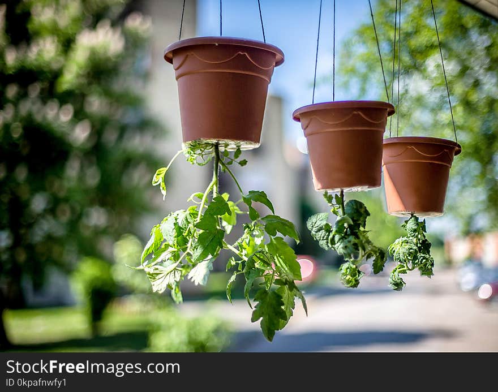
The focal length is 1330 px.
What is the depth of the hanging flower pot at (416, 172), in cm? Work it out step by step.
Opposite edges: (421, 136), (421, 217)
Physical span ≈ 15.6 cm
Span in pixels = 217 − 136 = 81 px
Depth = focal length × physical span ÷ span in pixels = 1330 × 15.6 ÷ 81 = 256.1 cm
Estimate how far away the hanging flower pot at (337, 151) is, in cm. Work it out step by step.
Opposite edges: (293, 112), (394, 112)
Physical span ≈ 17.9 cm
Span in pixels = 394 − 293 = 101 px
Depth = focal length × physical span ÷ span in pixels = 1330 × 17.9 ÷ 101 = 235.7 cm
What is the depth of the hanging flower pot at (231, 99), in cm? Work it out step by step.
Opposite edges: (163, 58), (284, 58)
Physical span ≈ 21.0 cm
Span in pixels = 284 − 163 = 121 px
Depth = focal length × physical span ÷ span in pixels = 1330 × 21.0 ÷ 121 = 230.8 cm
